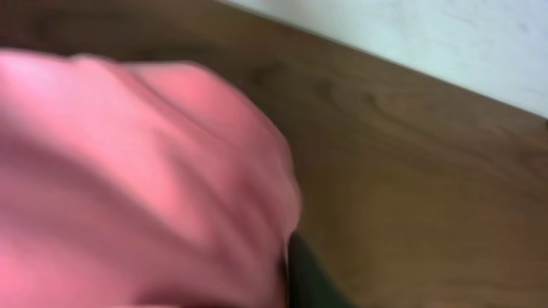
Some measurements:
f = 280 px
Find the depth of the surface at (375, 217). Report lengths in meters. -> about 0.373 meters
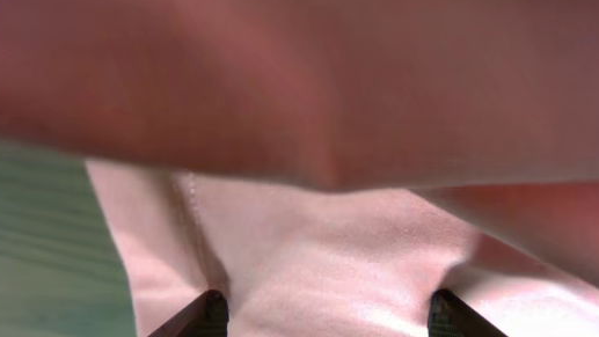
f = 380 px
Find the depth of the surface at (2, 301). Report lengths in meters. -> about 0.130 meters
